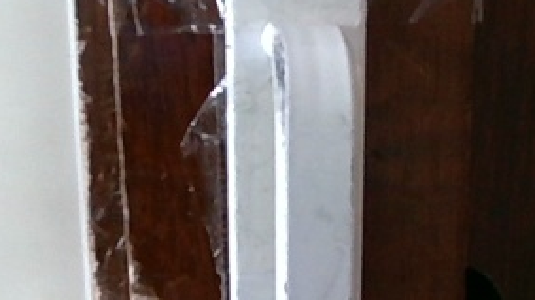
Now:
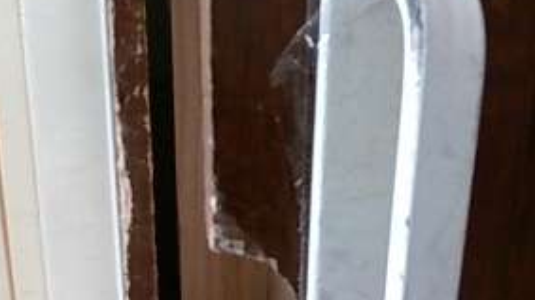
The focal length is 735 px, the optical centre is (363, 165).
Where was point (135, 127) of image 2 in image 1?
[118, 292]
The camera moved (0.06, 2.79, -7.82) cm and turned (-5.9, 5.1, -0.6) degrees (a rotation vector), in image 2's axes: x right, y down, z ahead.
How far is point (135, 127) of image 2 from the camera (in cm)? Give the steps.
Same point in image 1: (118, 292)
Lens distortion: small
Without the rotation = (118, 292) rotated by (5.9, -5.1, 0.6) degrees = (45, 215)
Disparity in x = 45 - 135 = -90 px
Pixels from centre = 45 - 363 = -318 px
Depth = (focal length * move right - pixels from centre * move ahead) / disparity = (735 * 0.06 - (-318) * (-7.82)) / (-90) = (44.1 - 2486.76) / (-90) = -2442.66 / (-90) = 27.1 cm
